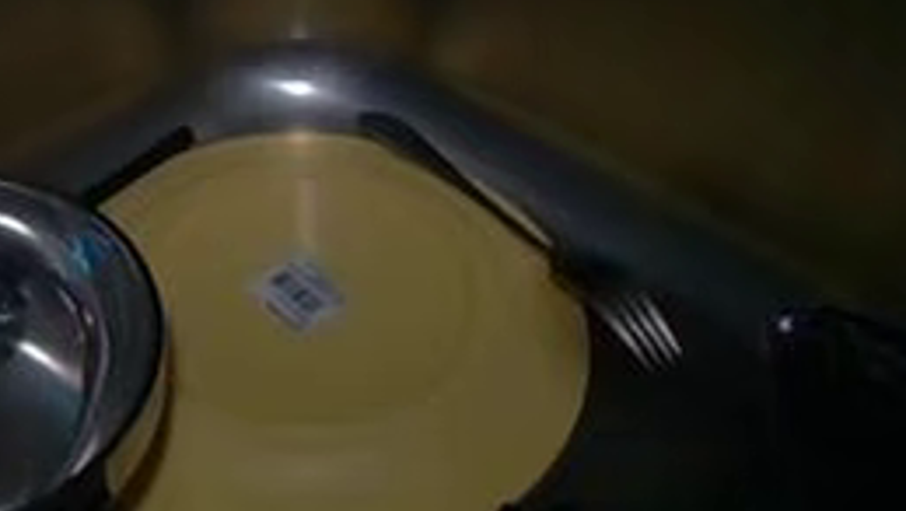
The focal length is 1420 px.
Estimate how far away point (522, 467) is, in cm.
46.8
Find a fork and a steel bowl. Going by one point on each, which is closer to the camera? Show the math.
Fork: pixel (592, 281), depth ≈ 53.1 cm
Steel bowl: pixel (47, 372), depth ≈ 44.7 cm
Depths: 44.7 < 53.1
Answer: steel bowl
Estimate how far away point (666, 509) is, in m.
0.46
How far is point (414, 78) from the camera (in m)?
0.58
